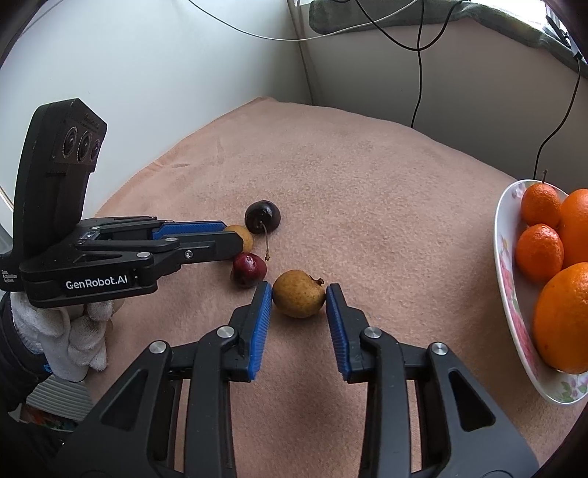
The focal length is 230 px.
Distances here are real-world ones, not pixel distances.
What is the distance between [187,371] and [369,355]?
66 mm

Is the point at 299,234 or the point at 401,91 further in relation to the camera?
the point at 401,91

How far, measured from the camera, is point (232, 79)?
336mm

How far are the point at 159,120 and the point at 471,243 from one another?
1.402 feet

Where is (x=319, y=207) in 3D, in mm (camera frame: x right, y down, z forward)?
(19, -20, 180)

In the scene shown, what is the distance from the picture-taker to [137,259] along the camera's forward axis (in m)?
0.08

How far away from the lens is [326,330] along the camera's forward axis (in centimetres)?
12.1

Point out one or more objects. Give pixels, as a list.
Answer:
- floral dish [508, 301]

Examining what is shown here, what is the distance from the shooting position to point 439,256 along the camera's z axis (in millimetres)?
131

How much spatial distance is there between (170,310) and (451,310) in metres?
0.20

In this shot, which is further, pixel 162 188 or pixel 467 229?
pixel 162 188

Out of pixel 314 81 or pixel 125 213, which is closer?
pixel 125 213

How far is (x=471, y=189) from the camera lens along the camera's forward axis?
6.19 inches

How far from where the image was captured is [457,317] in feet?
0.34

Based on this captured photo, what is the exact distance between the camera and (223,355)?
0.229 ft

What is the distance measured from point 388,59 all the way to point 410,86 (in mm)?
61

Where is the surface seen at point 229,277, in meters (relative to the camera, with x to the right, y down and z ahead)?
(-0.048, 0.033, 0.156)

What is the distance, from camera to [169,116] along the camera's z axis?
29.3cm
